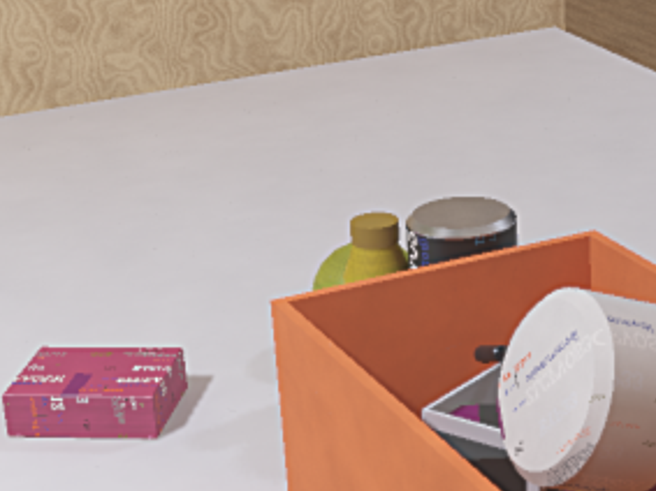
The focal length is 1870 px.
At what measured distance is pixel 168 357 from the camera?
1.179 meters

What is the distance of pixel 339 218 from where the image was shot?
1.492m

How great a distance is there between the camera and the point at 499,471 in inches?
35.87

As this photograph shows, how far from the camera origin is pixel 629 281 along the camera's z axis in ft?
3.403

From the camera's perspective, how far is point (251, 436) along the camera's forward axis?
113.0 cm

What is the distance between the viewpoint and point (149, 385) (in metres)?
1.141
